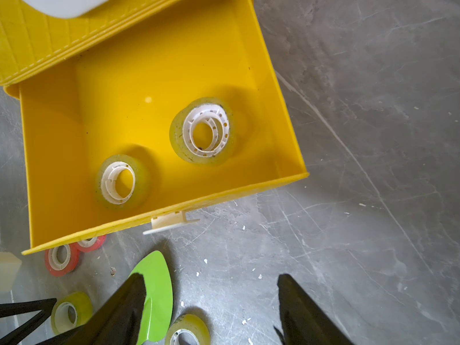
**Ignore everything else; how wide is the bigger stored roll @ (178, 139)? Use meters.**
It's about 0.056 m across.

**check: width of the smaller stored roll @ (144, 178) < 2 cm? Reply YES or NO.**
NO.

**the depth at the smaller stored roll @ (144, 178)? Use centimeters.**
Roughly 17.6 cm.

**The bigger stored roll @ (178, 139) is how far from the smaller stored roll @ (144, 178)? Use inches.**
The distance is about 1.9 in.

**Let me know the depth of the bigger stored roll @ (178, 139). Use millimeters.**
Maybe 162 mm.

